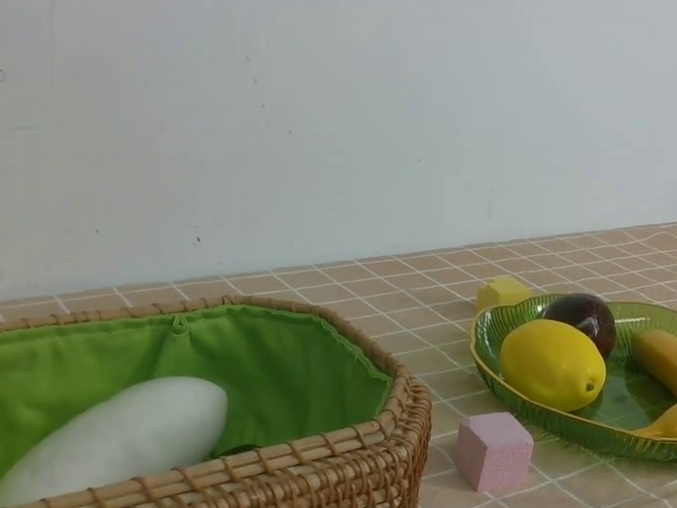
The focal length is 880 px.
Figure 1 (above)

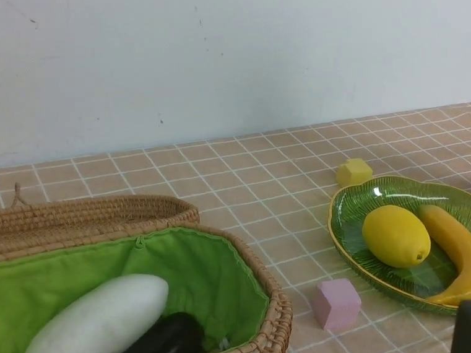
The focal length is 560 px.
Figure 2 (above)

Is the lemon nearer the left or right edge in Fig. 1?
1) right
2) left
1
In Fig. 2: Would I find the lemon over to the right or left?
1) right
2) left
1
